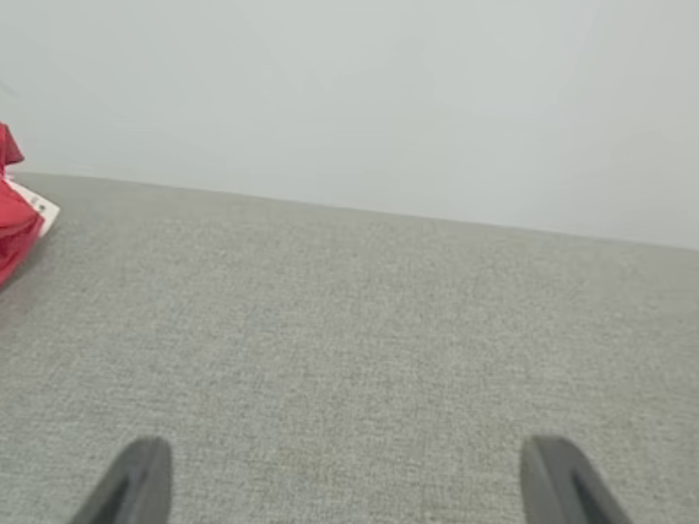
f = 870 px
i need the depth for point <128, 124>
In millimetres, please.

Roughly 653mm.

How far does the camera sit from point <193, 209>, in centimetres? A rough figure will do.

Roughly 46cm.

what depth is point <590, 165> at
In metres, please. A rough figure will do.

Roughly 0.63m.

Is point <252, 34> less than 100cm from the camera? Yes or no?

Yes.

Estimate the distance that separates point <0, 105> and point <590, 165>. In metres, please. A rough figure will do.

Roughly 0.43m.

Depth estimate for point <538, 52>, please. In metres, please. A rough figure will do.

Roughly 0.61m.

